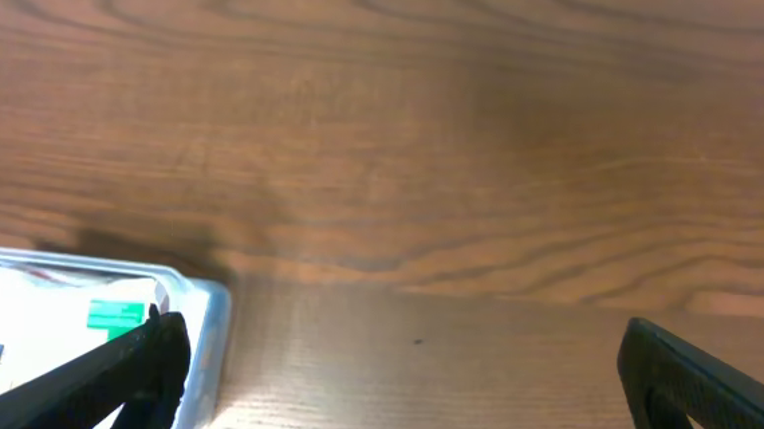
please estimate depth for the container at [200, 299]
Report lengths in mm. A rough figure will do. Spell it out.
three hundred sixteen millimetres
